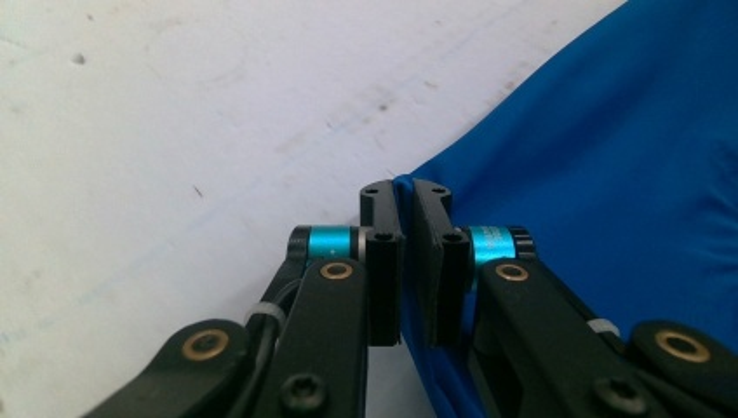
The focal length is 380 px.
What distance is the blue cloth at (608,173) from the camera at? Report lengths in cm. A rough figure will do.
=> 17 centimeters.
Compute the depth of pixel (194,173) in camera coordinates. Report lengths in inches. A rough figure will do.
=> 6 inches.
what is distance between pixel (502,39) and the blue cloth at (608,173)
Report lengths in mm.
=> 110 millimeters.
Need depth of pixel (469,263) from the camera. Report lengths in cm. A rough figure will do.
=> 9 centimeters.
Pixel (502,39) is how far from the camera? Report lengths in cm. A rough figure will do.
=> 23 centimeters.
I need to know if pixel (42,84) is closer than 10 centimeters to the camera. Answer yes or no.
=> No.
